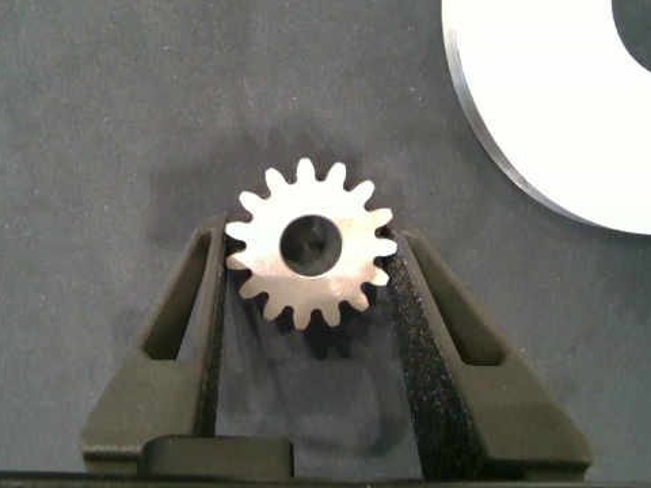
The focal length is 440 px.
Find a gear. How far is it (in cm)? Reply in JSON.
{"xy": [311, 210], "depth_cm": 11.3}
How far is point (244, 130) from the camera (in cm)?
12.8
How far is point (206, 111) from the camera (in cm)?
12.6
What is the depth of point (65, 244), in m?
0.130
